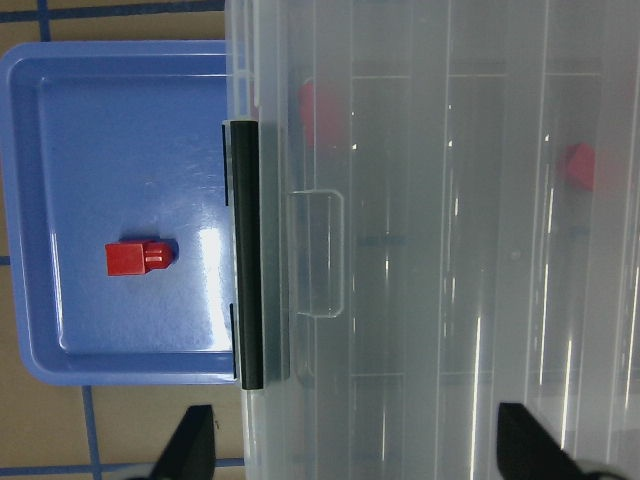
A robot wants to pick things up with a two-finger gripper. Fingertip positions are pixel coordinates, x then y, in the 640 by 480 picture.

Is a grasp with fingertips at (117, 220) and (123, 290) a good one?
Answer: Yes

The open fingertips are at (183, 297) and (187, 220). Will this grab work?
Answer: No

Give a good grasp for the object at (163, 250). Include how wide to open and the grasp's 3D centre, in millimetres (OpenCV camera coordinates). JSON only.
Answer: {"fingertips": [[142, 229], [146, 280]], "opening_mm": 51, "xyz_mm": [-182, 16, 469]}

